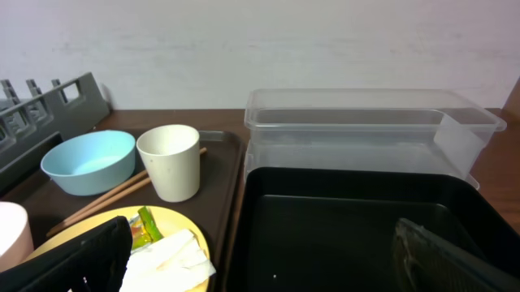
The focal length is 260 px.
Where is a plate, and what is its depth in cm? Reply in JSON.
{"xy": [172, 221], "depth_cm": 30.9}
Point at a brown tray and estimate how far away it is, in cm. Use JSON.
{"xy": [49, 203], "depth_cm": 34.6}
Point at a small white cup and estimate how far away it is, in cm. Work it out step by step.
Position in the image: (168, 143)
Endpoints: (167, 126), (170, 201)
Apparent size = √((170 - 167)² + (201 - 126)²) = 75 px
Actual size ≈ 10.0 cm
Depth = focal length · actual size / apparent size = 260 · 10.0 / 75 = 34.7 cm
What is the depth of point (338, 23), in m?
0.524
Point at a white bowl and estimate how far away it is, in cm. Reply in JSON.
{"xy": [17, 247], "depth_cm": 24.3}
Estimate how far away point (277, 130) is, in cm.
32.5
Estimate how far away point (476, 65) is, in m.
0.559
